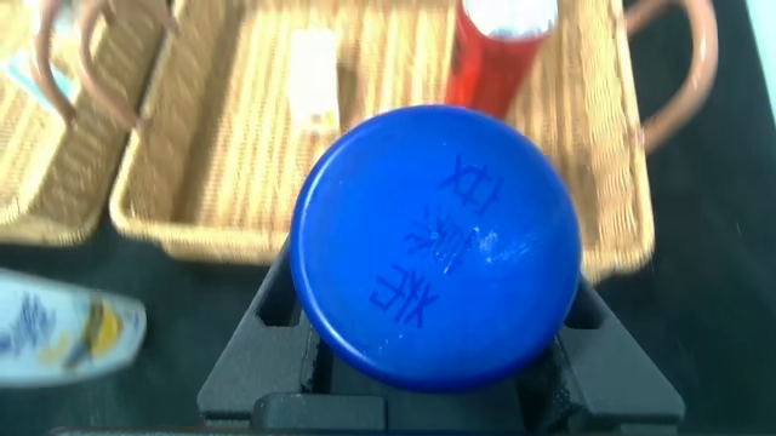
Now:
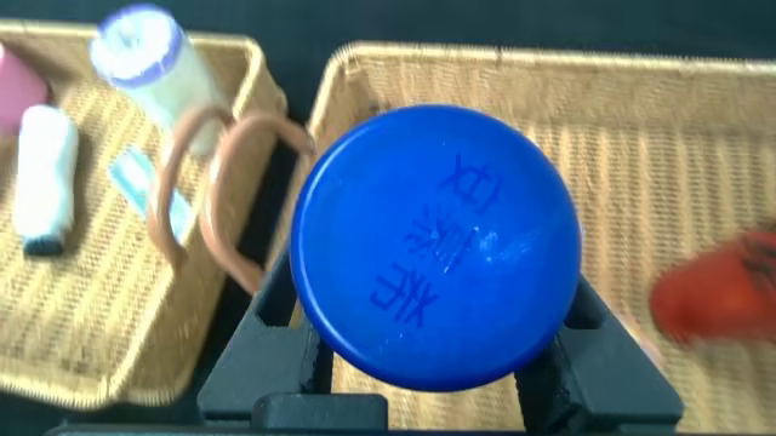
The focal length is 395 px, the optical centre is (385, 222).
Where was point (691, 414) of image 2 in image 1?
hidden
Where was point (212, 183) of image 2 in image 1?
[79, 33]
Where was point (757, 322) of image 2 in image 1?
[467, 103]
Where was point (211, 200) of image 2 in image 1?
[79, 46]
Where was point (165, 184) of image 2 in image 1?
[41, 38]
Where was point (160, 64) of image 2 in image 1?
out of view
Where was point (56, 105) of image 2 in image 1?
out of view
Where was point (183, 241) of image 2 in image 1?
[72, 101]
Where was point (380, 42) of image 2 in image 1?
out of view
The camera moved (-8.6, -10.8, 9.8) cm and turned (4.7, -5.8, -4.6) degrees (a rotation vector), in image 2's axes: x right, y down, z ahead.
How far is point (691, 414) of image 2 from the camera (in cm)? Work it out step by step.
Same point in image 1: hidden, so can't triangulate
Estimated depth: about 24.9 cm
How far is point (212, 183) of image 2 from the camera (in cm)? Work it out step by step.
Same point in image 1: (79, 33)
Lens distortion: small
With the camera's turn undone = (79, 33) rotated by (-4.7, 5.8, 4.6) degrees = (161, 62)
Disparity in y = 62 - 183 = -121 px
Pixels from centre = 62 - 222 = -160 px
Depth = (focal length * move down - pixels from centre * move ahead) / disparity = (395 * (-10.8) - (-160) * 9.8) / (-121) = (-4266 - (-1568)) / (-121) = -2698 / (-121) = 22.3 cm
